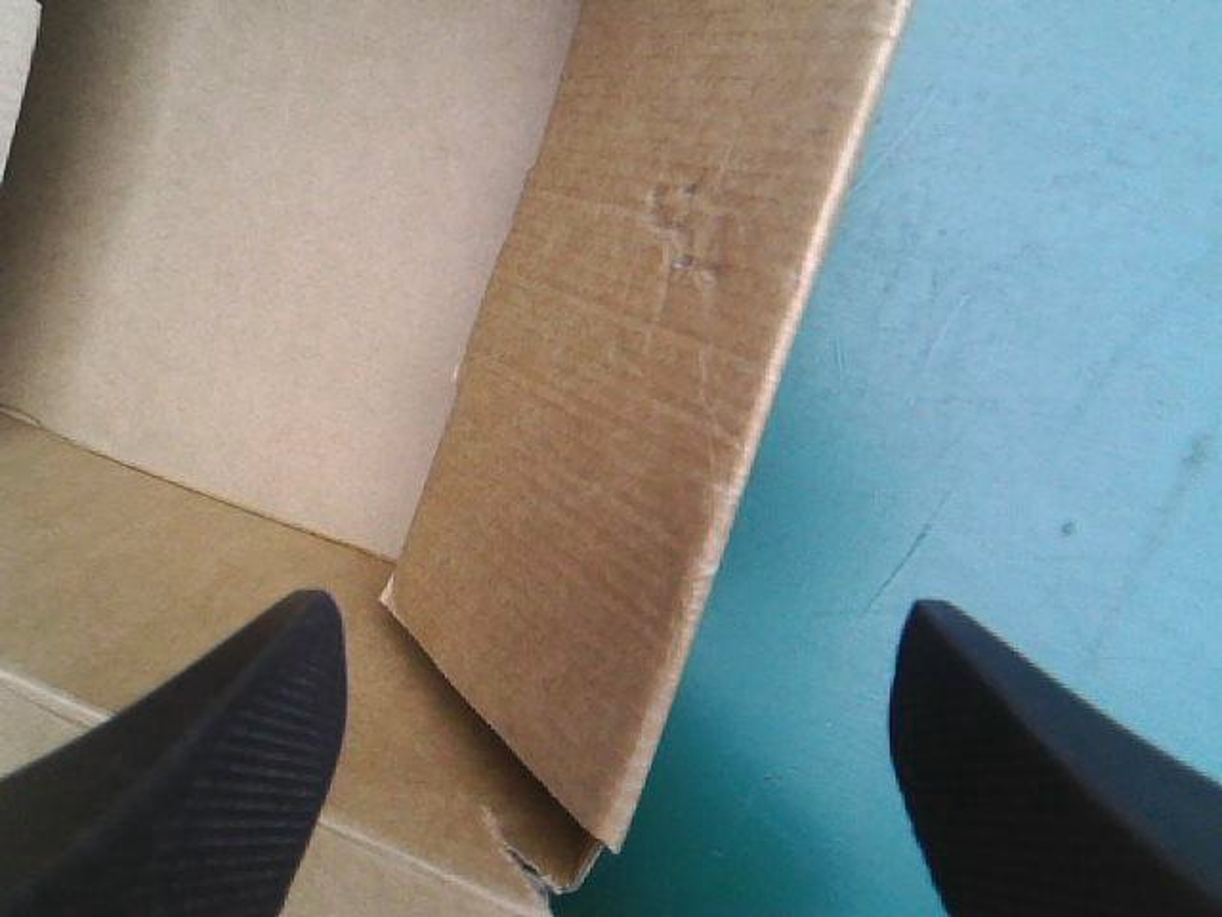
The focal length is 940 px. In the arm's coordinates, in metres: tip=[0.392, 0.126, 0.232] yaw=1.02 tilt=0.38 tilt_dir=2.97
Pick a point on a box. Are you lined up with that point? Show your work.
Box: at (264, 199)
Spot straight below the gripper: (652, 591)
Offset right in the picture ≈ -0.128 m
Offset up in the picture ≈ 0.092 m
Picture right, in the arm's axes = (cos(yaw), sin(yaw)) = (cos(1.02), sin(1.02)) = (0.523, 0.852)
Picture up, in the arm's axes = (-sin(yaw), cos(yaw)) = (-0.852, 0.523)
Move = offset right * picture right + offset up * picture up = -0.128 * (0.523, 0.852) + 0.092 * (-0.852, 0.523) = (-0.145, -0.061) m
Goal = tip + move = (0.392, 0.126) + (-0.145, -0.061) = (0.247, 0.065) m
Length of the move = sqrt((-0.145)^2 + (-0.061)^2) = 0.157 m
Lined up (within 0.02 m)? 0.157 >= 0.02, so no
